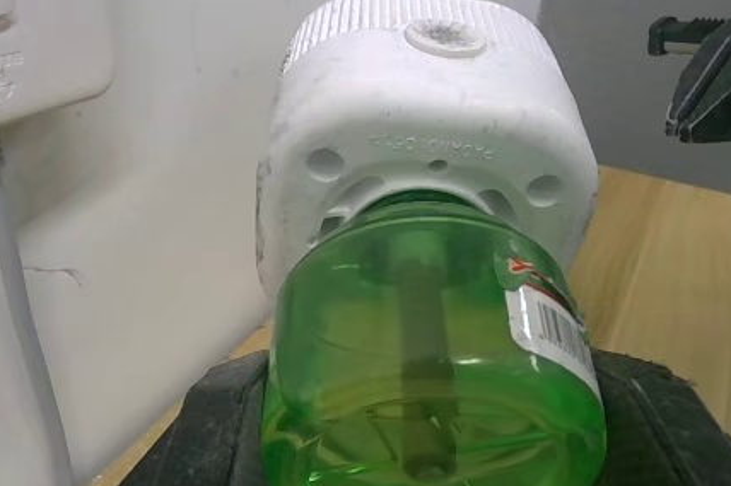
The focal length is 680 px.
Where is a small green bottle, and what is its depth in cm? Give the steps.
Position in the image: (436, 416)
Edges: (270, 366), (591, 366)
Span in the image = 591 - 270 = 321 px
Actual span ≈ 3.6 cm
Distance = focal length × actual span / span in the image = 680 × 3.6 / 321 = 7.6 cm
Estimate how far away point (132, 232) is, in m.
0.300
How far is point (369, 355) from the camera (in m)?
0.071
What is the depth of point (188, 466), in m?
0.069
